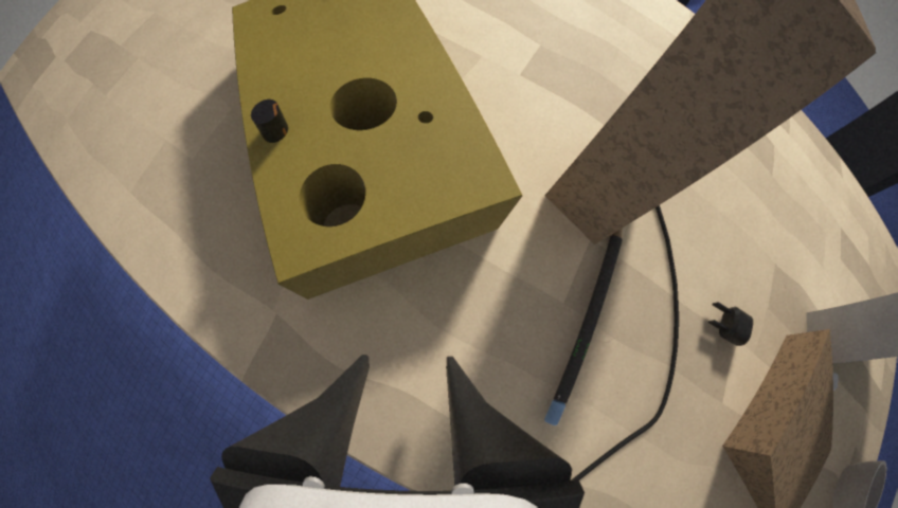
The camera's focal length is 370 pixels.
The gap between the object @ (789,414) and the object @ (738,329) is 49 millimeters.
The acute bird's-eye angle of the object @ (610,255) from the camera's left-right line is 65°.
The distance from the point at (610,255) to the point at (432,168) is 116 millimeters.
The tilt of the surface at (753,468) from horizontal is 90°.
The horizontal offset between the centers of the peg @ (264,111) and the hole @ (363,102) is 44 millimeters.
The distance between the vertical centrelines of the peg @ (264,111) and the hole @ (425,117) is 71 millimeters.
